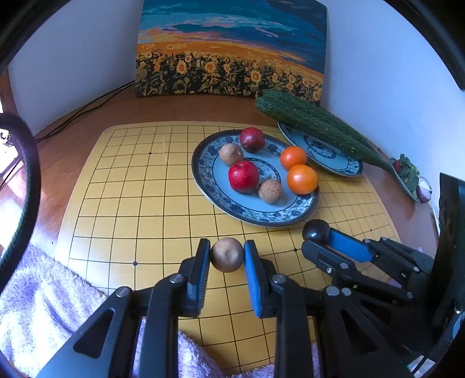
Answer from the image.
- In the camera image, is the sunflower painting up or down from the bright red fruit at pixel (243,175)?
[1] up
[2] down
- 1
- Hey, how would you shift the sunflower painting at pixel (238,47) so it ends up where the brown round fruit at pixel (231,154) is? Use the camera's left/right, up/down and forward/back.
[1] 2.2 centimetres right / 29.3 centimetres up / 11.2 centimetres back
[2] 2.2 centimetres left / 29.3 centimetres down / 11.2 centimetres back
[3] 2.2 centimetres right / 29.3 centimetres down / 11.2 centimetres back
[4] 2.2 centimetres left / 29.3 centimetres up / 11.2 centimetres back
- 2
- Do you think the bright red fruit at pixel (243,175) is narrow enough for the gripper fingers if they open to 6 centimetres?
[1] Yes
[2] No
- 1
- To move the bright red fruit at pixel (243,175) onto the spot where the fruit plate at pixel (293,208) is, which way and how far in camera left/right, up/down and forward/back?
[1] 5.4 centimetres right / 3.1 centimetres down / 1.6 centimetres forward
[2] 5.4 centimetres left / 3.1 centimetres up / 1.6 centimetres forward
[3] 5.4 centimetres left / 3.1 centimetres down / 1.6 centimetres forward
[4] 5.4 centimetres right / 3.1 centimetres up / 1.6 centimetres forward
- 1
